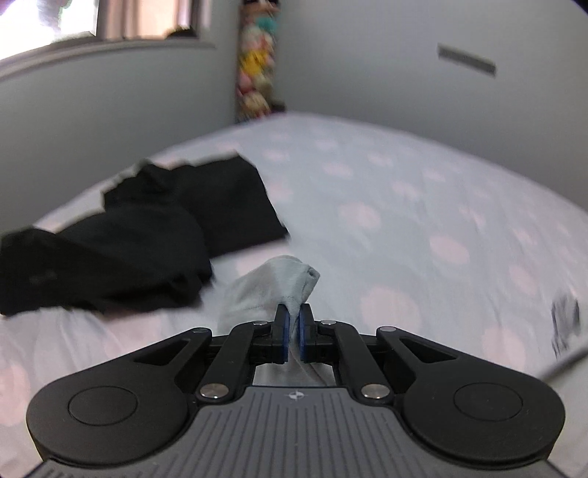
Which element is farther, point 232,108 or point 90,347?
point 232,108

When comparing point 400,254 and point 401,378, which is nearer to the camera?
point 401,378

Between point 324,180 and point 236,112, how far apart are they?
1.83m

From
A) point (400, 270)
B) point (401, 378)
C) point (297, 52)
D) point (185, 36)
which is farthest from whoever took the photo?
point (297, 52)

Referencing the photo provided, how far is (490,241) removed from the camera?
0.40m

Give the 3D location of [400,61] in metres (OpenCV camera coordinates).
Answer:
(0.711, -1.253, 1.472)

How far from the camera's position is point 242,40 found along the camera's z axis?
1640 millimetres

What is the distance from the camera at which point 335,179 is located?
526 mm

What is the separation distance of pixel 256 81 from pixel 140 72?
95.2 centimetres

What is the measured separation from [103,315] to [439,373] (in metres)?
0.29

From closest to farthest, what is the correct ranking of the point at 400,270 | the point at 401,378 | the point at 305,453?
the point at 305,453 → the point at 401,378 → the point at 400,270

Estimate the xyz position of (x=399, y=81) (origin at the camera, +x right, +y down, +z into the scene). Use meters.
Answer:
(0.707, -1.118, 1.543)

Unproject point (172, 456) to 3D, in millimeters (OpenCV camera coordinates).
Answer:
(-24, 40, 36)

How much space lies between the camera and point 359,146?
760 millimetres

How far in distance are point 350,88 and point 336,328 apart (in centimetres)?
201.0

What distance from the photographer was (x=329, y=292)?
0.28m

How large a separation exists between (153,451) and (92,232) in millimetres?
324

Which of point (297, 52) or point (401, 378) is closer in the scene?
point (401, 378)

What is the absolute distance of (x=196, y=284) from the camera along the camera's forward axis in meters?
0.25

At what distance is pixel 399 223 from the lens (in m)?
0.42

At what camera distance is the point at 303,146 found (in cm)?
70.1

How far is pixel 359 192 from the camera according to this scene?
0.49 meters

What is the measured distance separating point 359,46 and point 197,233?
1.92m
